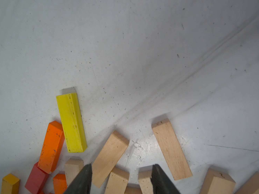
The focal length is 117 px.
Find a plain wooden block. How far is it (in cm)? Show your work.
Location: (109, 157)
Edge pixels: (98, 154), (115, 165)
Span in pixels = sqrt((115 - 98)^2 + (165 - 154)^2) = 20 px
Actual span ≈ 2.9 cm
Depth = focal length * actual span / span in pixels = 117 * 2.9 / 20 = 17.0 cm
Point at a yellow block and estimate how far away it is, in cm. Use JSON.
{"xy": [72, 122], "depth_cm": 18.2}
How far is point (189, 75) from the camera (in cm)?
14.8
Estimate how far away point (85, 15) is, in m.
0.17
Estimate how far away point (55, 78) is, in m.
0.19
